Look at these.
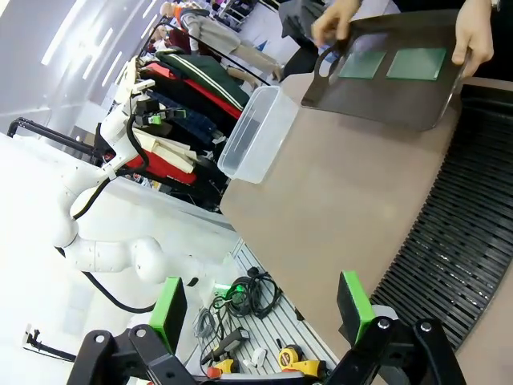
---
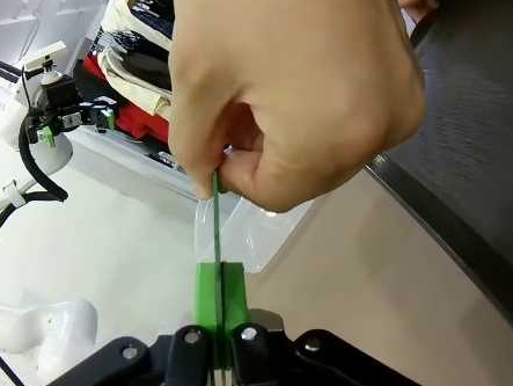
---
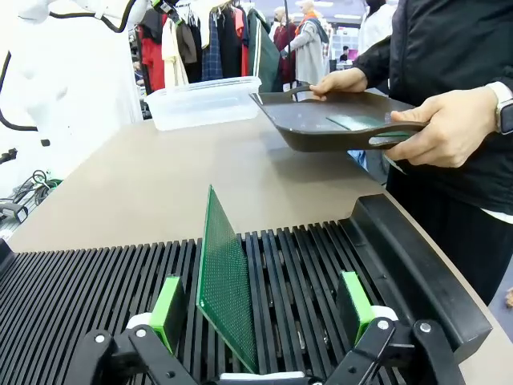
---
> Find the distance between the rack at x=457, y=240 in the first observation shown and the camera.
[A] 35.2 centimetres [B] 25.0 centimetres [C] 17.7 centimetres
A
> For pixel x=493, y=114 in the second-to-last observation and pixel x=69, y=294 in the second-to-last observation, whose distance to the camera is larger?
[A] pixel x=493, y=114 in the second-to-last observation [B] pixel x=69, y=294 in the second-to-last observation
B
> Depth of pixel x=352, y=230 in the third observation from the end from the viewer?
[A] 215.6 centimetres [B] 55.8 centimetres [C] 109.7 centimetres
B
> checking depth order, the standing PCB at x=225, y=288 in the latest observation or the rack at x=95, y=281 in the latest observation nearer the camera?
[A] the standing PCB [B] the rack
A
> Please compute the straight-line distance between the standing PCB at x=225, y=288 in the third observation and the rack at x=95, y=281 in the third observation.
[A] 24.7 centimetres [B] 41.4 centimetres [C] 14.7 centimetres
C
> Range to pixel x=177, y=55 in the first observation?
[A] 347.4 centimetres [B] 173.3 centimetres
B
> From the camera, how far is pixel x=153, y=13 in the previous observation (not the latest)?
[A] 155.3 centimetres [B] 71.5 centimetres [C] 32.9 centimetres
A
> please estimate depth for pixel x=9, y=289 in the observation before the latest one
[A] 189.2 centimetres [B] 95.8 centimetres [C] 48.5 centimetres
A
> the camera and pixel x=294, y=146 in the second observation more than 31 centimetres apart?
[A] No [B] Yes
A
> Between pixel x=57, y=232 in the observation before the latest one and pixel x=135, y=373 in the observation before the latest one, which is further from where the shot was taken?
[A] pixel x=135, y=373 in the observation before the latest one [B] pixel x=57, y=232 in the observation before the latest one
B
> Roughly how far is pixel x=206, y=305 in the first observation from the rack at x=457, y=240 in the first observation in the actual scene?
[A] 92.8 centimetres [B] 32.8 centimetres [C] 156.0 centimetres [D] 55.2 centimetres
A
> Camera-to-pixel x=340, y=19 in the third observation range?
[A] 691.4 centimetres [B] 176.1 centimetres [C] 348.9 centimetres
A
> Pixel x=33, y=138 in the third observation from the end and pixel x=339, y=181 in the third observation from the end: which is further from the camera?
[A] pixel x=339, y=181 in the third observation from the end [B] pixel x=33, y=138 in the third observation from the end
B
